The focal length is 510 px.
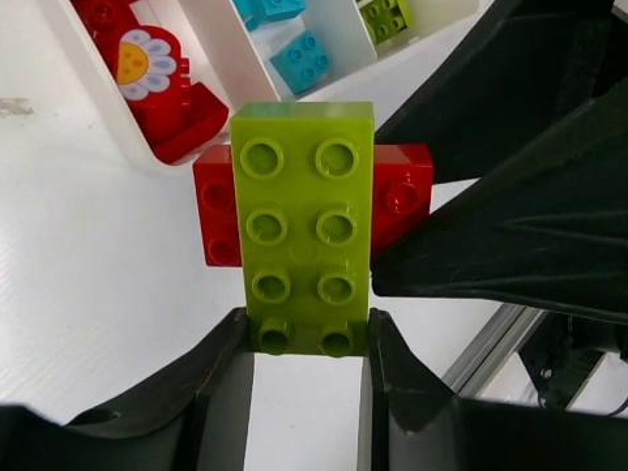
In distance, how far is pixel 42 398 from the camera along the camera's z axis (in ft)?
1.022

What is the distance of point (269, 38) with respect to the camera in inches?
15.34

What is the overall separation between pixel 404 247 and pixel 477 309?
0.409m

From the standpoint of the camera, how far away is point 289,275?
12.8 centimetres

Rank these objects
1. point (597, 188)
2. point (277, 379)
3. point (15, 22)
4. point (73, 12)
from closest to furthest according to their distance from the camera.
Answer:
point (277, 379), point (597, 188), point (73, 12), point (15, 22)

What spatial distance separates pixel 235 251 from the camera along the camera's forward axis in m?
0.139

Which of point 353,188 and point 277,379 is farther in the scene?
point 353,188

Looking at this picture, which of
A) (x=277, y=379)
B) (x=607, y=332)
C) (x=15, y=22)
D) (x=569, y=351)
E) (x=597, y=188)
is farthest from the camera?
(x=569, y=351)

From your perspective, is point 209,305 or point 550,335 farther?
point 550,335

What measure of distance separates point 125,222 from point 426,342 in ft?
0.939

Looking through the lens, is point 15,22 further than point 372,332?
Yes

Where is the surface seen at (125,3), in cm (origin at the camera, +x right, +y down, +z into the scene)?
(-11.4, -14.1, 31.8)

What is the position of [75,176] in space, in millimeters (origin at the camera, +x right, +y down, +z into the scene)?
(-151, -37, 325)

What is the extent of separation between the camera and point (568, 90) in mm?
157

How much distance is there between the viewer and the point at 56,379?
31.6 centimetres

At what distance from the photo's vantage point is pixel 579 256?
130 mm

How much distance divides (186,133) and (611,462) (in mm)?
319

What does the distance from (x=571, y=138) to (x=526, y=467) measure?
95 mm

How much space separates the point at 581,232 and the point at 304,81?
0.294 metres

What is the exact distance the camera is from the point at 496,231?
4.91 inches

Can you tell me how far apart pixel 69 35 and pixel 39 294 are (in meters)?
0.160

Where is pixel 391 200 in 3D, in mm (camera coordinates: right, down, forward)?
(20, -9, 133)

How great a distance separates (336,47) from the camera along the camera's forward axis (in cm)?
38.6
